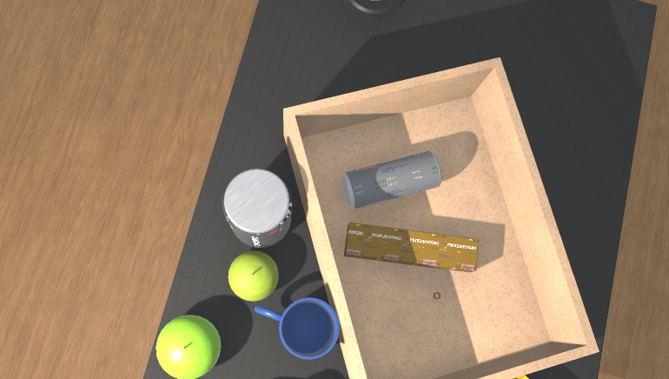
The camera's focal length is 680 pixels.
> Guess how far the can @ 392,179 is from the lens. (Unit: cm) Number only.
92.5
> Find out if the jar @ 258,207 is farther than 200 centimeters from the camera
(Y/N)
N
> Is the mug @ 306,327 nearer than 200 centimeters to the camera or not? (Y/N)
Y
> Distance of pixel 23,52 from the lens in cm? Number only.
195.8
> Under 50 centimeters from the camera, pixel 413,349? (Y/N)
N
> From the camera, how far is the box @ 411,247 in cm? Number only.
92.7
